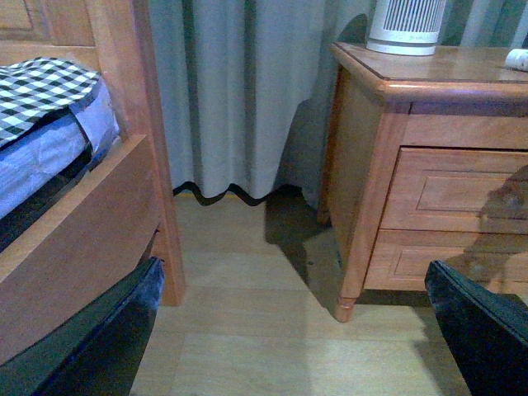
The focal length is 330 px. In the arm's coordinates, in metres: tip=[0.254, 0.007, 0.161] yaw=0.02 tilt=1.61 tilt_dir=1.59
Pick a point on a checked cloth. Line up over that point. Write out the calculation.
Checked cloth: pixel (39, 86)
Where the gripper would land: below the picture
Gap right in the picture ≈ -0.262 m
Gap up in the picture ≈ 0.306 m
Picture right, in the arm's axes = (cos(yaw), sin(yaw)) = (cos(0.02), sin(0.02)) = (1.000, 0.020)
Picture up, in the arm's axes = (-sin(yaw), cos(yaw)) = (-0.020, 1.000)
Move = gap right · picture right + gap up · picture up = -0.262 · (1.000, 0.020) + 0.306 · (-0.020, 1.000) = (-0.268, 0.301) m
New position = tip + move = (0.254, 0.007) + (-0.268, 0.301) = (-0.014, 0.308) m
Distance to move = √((-0.268)² + 0.301²) = 0.403 m
Already lined up (within 0.02 m)? 0.403 ≥ 0.02, so no
